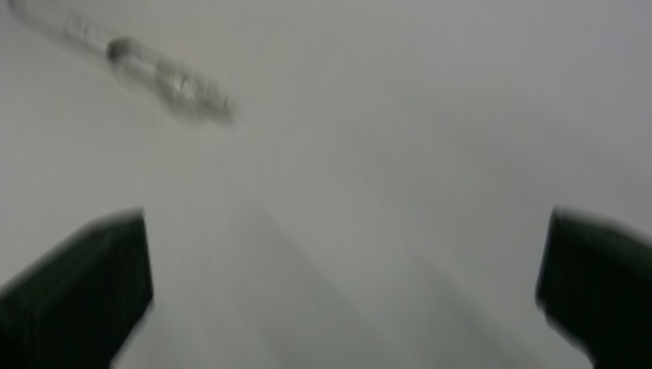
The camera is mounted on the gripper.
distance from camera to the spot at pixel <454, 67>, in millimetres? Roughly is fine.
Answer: 178
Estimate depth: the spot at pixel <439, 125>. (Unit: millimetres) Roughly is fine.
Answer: 161
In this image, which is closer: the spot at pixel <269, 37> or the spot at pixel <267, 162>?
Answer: spot at pixel <267, 162>
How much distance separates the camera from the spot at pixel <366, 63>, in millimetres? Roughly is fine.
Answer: 179
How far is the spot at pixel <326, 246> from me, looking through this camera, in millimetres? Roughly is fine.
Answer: 134
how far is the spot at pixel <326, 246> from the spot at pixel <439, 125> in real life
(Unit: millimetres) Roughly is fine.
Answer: 69
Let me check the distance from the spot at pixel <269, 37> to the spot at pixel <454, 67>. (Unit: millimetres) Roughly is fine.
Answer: 85
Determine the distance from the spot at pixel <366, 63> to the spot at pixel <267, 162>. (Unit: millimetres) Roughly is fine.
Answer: 66
